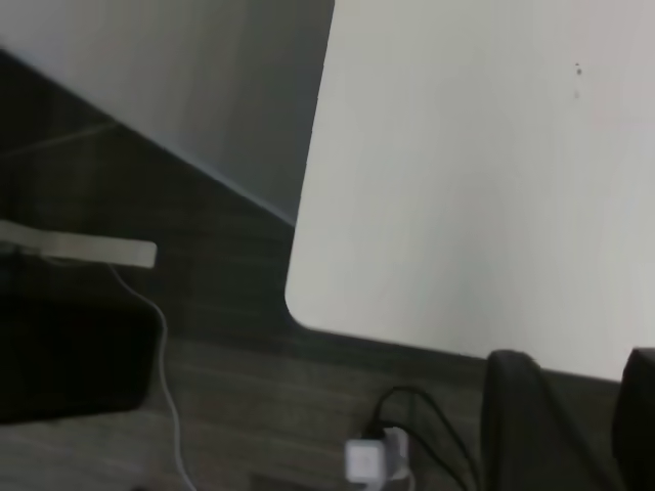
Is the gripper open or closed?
Open

Less than 2 m between the lens and the white plug at [374, 460]? Return a boolean.
True

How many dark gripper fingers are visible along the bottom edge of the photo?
Two

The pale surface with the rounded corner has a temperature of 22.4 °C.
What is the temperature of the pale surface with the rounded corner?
The temperature of the pale surface is 22.4 °C.

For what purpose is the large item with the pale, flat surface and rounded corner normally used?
Supporting objects placed on it

